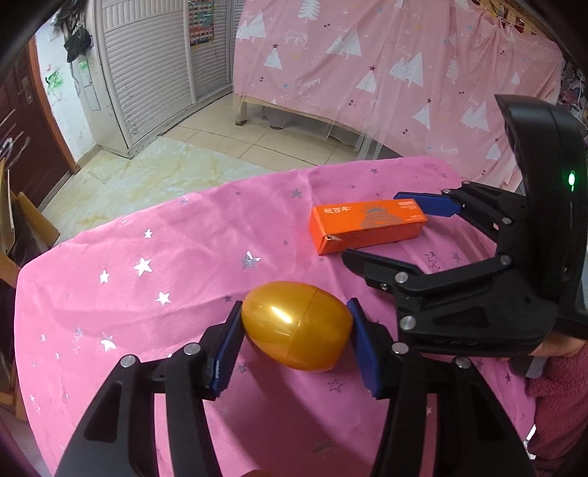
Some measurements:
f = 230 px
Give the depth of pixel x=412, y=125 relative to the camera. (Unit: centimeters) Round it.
Seen from the camera, pixel x=412, y=125 lies at a depth of 103 cm.
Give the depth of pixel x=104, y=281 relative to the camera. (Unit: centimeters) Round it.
Seen from the camera, pixel x=104, y=281 lies at a depth of 12 cm.
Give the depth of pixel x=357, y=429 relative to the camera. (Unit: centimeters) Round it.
Seen from the camera, pixel x=357, y=429 lies at a depth of 10 cm.
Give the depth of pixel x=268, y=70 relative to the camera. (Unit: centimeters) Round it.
Seen from the camera, pixel x=268, y=70 lies at a depth of 108 cm.
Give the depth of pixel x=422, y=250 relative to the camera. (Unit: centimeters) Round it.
Seen from the camera, pixel x=422, y=250 lies at a depth of 17 cm.
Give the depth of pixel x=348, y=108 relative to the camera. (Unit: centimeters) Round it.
Seen from the camera, pixel x=348, y=108 lies at a depth of 112 cm.
